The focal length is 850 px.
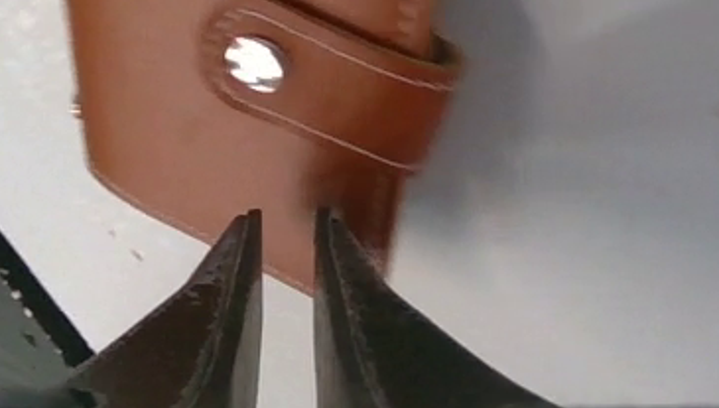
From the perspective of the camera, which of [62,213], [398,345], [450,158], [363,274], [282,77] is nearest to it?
[398,345]

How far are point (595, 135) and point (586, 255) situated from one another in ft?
0.085

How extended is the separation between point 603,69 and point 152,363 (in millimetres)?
84

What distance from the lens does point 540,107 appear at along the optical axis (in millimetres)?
142

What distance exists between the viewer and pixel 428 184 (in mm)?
163

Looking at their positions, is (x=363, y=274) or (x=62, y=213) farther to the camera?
(x=62, y=213)

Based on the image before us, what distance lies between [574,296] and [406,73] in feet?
0.199

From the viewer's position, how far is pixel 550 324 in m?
0.170

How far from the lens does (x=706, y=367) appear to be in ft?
0.521

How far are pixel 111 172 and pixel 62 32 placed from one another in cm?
3.6

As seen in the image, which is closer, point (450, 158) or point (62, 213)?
point (450, 158)

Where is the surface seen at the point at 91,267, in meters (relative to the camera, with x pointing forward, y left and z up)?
(0.243, 0.078, -0.018)

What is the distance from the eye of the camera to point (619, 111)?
136mm

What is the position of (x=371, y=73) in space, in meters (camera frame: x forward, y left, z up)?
(0.128, -0.002, 0.020)

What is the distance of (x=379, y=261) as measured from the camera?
0.154 m

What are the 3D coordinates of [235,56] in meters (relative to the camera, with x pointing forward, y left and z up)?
(0.135, 0.020, 0.024)

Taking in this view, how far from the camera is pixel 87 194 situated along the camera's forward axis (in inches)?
8.73

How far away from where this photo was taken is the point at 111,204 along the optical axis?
0.219 metres

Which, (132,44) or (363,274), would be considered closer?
(363,274)

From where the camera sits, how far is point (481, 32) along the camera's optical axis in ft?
0.453

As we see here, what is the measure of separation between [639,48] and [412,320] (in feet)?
0.193

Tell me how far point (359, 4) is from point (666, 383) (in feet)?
0.309

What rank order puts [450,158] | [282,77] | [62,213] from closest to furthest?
1. [282,77]
2. [450,158]
3. [62,213]
